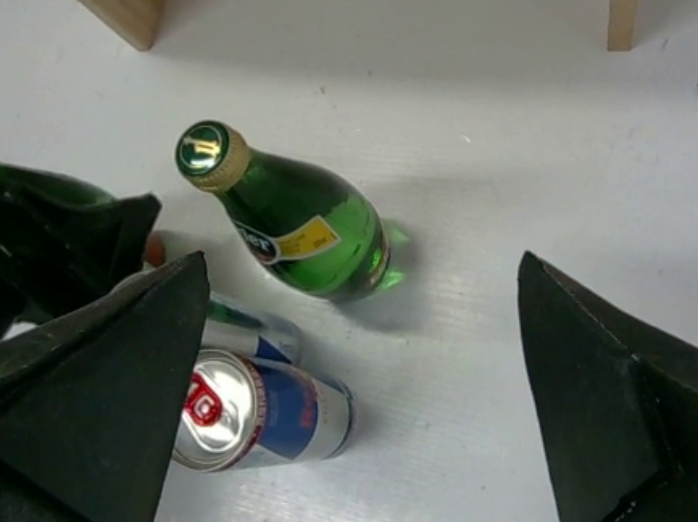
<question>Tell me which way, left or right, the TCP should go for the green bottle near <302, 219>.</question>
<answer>left</answer>
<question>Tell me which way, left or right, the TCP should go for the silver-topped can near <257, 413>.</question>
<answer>left</answer>
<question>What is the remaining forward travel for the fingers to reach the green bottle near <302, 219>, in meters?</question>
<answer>0.103</answer>
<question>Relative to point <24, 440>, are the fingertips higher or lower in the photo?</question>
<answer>higher</answer>
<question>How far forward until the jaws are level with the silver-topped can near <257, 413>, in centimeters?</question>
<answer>2.0</answer>
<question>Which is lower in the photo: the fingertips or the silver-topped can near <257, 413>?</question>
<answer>the silver-topped can near <257, 413></answer>
